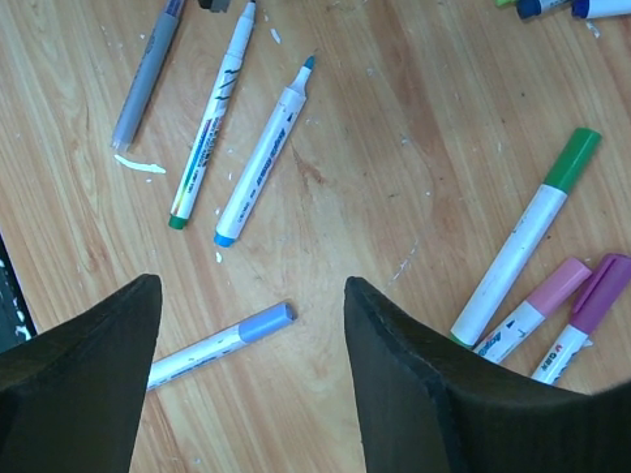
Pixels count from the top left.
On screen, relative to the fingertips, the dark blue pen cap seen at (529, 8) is higher.
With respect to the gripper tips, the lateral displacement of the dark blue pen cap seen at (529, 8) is 125 mm right.
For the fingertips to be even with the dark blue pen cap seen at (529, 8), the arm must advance 145 mm.
